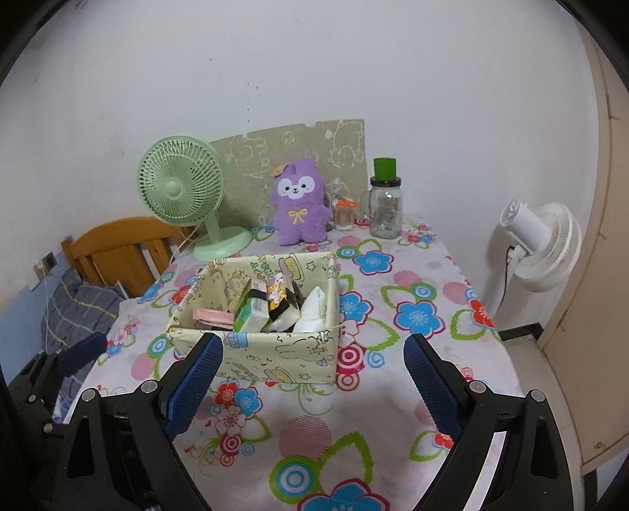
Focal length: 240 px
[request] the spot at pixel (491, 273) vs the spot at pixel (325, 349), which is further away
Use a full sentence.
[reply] Seen from the camera, of the spot at pixel (491, 273) and the spot at pixel (325, 349) the further one is the spot at pixel (491, 273).
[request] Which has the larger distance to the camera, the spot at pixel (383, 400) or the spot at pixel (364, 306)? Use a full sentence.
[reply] Between the spot at pixel (383, 400) and the spot at pixel (364, 306), the greater distance from the camera belongs to the spot at pixel (364, 306).
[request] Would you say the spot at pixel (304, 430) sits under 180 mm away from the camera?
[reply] no
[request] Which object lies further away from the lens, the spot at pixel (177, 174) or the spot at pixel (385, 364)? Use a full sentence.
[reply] Of the spot at pixel (177, 174) and the spot at pixel (385, 364), the one sitting further away is the spot at pixel (177, 174).
